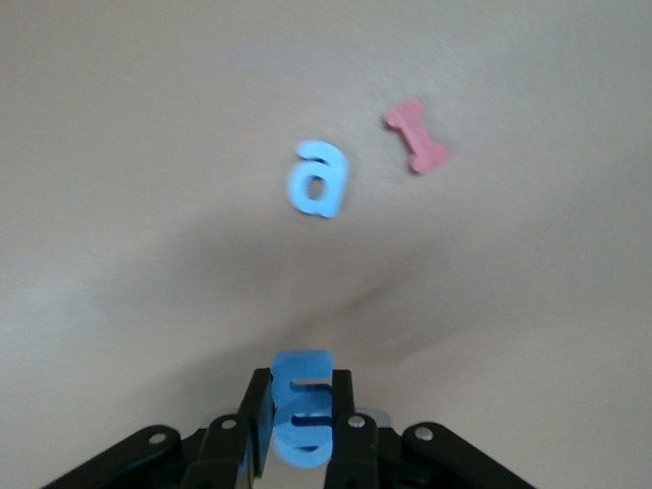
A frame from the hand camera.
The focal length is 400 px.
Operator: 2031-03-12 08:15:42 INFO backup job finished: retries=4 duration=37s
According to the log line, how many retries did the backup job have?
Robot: The backup job had 4 retries.
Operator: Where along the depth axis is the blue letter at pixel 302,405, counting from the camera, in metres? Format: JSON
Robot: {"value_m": 0.142}
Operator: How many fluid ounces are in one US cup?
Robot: 8 fluid ounces
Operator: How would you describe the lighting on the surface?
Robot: Dim, with soft shadows
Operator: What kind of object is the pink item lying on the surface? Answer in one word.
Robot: Letter
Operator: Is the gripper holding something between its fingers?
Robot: Yes, the gripper is holding something.
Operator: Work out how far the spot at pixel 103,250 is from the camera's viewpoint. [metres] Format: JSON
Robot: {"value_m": 0.185}
